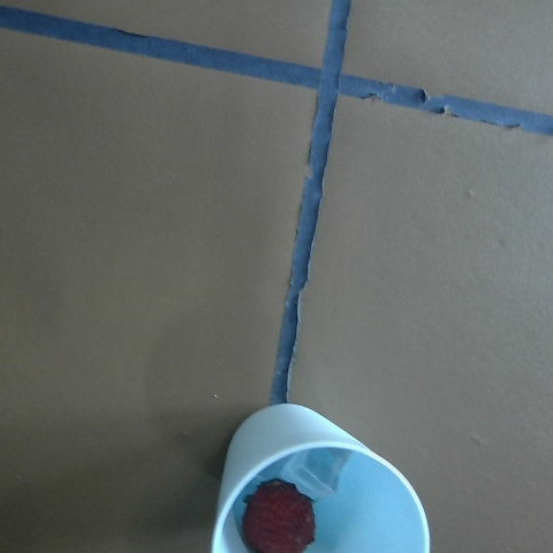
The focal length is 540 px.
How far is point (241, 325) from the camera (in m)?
0.26
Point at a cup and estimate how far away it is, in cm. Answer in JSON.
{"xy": [327, 508], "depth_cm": 24.9}
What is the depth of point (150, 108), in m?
0.25
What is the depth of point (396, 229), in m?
0.27
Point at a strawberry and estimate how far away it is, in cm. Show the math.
Location: (279, 517)
Opposite edges: (243, 516), (313, 516)
Apparent span = 313 - 243 = 70 px
Real span ≈ 3.2 cm
Distance from the camera = focal length * real span / apparent span = 540 * 3.2 / 70 = 24.7 cm
